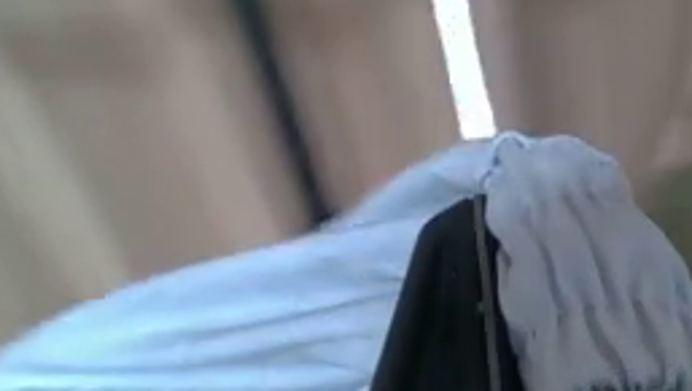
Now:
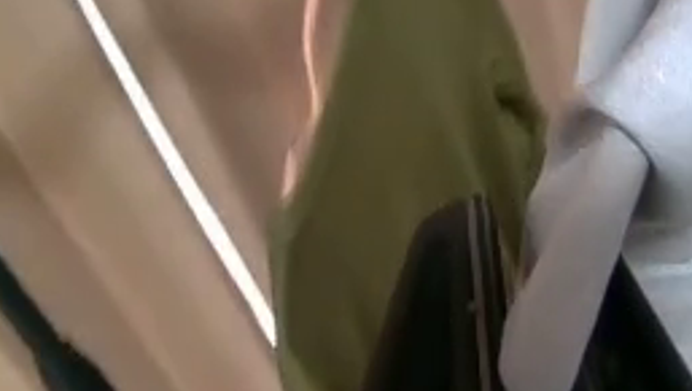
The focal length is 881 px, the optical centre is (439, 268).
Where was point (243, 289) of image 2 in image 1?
hidden
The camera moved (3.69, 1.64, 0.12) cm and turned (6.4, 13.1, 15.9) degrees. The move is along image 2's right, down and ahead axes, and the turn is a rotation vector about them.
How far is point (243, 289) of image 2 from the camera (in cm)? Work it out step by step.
Match in image 1: hidden, so can't triangulate
Estimated depth ≈ 85.0 cm
